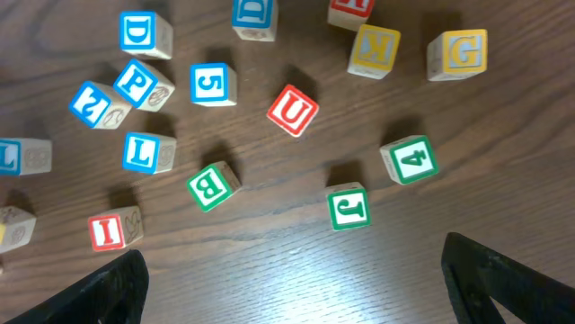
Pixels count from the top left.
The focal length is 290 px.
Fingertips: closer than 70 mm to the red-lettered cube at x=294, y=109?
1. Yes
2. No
2
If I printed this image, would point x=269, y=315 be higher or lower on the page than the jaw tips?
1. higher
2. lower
2
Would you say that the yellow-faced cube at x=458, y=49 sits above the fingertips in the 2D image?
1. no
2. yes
2
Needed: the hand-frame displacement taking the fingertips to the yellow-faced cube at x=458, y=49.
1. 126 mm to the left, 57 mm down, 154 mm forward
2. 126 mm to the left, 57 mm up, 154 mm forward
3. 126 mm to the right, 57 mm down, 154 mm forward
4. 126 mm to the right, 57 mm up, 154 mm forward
4
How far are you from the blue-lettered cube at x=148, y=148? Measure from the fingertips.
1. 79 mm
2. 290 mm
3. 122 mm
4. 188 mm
4
